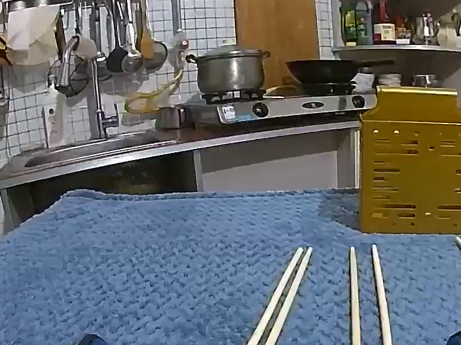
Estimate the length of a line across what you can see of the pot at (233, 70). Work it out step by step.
True span ≈ 24.0 cm
Edge pixels: (196, 76), (263, 67)
Span in the image = √((263 − 196)² + (76 − 67)²) = 68 px
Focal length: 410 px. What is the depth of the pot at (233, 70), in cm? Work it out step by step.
Distance = focal length × true span / span in the image = 410 × 24.0 / 68 = 144.7 cm
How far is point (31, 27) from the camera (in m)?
1.12
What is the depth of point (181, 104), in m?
1.55
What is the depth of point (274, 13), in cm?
170.4
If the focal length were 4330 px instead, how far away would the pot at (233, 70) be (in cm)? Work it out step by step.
Distance = focal length × true span / span in the image = 4330 × 24.0 / 68 = 1528.2 cm
